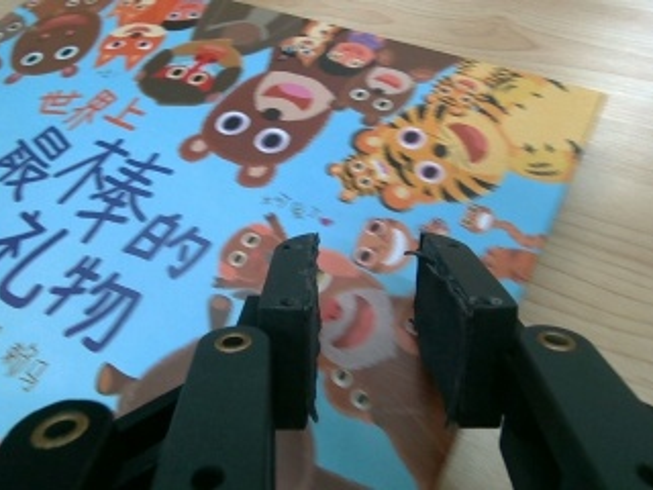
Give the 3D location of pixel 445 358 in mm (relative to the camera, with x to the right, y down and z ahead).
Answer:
(21, 20, 77)

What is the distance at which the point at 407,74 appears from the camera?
160 mm

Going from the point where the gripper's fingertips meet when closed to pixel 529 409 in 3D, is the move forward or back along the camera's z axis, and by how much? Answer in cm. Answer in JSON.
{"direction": "back", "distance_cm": 4.9}

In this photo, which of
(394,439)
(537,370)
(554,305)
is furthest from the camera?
(554,305)

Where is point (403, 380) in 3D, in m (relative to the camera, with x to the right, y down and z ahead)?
(0.018, 0.032, 0.104)

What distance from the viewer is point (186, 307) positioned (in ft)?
0.399

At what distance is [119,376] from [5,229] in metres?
0.072

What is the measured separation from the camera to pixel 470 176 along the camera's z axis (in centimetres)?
13.2

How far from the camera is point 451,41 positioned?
0.200 m

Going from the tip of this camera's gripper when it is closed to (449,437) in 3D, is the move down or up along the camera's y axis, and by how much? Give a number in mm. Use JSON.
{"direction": "down", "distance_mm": 36}

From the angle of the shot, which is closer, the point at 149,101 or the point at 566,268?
the point at 566,268

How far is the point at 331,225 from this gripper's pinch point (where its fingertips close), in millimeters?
23

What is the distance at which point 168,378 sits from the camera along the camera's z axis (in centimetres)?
11.2

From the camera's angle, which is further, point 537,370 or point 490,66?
point 490,66

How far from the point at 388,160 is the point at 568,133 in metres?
0.056

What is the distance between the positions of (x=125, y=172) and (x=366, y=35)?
10.5cm

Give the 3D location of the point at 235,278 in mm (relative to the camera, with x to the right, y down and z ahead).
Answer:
(-25, 9, 124)

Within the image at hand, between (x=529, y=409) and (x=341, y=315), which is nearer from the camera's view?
(x=529, y=409)

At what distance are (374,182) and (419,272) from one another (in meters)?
0.052

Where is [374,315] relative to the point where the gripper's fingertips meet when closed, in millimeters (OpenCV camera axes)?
(2, 12, 1)

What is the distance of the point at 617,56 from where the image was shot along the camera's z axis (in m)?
0.181

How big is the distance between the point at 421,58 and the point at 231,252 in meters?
0.101

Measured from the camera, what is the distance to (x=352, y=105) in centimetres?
15.5

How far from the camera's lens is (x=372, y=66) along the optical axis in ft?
0.539

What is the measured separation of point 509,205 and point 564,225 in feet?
0.103

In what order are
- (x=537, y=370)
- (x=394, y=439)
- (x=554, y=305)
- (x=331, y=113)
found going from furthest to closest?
(x=331, y=113), (x=554, y=305), (x=394, y=439), (x=537, y=370)

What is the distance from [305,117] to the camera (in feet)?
0.507
